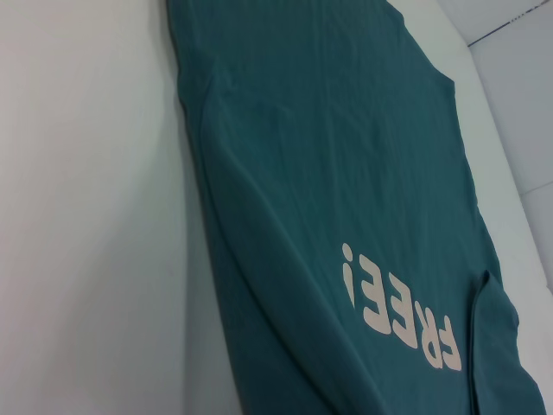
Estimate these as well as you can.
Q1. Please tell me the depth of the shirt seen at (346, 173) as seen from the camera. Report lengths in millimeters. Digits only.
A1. 408

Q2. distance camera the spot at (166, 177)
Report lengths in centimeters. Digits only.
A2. 24.9

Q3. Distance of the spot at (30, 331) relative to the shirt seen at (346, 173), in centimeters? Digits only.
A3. 28.2

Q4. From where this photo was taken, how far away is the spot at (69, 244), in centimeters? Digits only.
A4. 19.4

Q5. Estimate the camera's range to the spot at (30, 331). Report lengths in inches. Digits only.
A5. 6.7

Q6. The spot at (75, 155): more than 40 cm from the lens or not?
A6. Nope.

